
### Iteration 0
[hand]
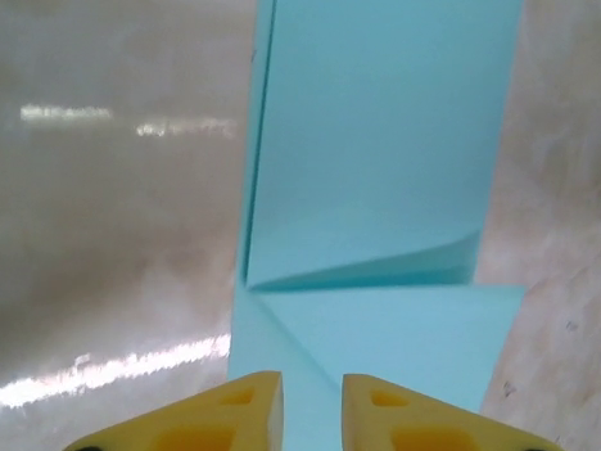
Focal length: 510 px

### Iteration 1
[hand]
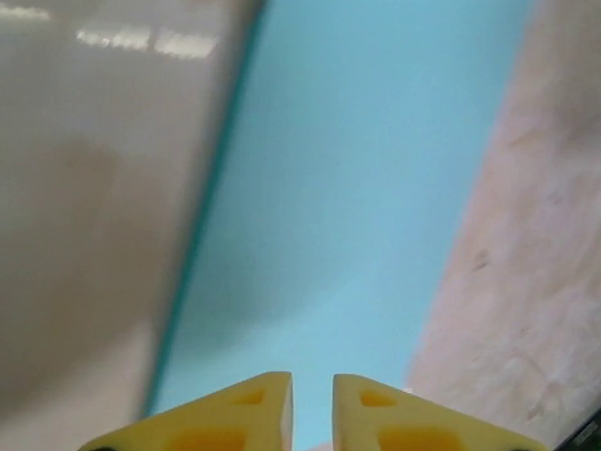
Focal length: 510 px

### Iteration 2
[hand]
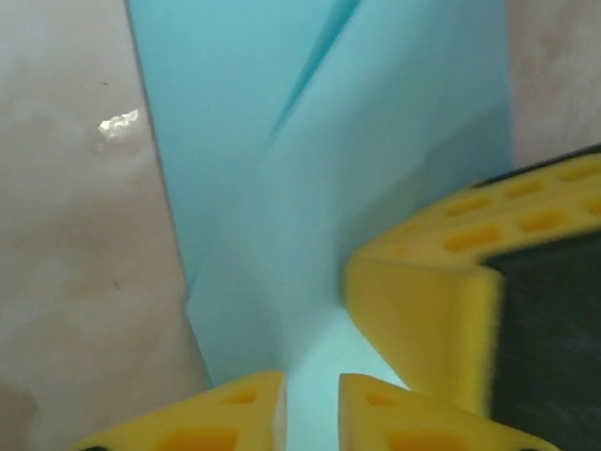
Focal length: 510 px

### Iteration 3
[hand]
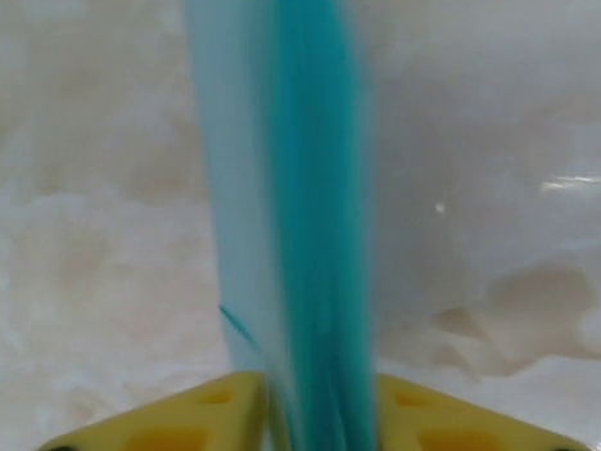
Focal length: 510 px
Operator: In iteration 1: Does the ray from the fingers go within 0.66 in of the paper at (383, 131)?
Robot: no
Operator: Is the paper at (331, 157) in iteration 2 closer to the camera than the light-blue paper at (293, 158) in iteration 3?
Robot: yes
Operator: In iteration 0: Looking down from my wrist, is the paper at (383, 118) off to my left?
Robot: no
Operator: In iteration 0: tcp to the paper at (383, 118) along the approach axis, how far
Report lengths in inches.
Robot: ~2.8 in
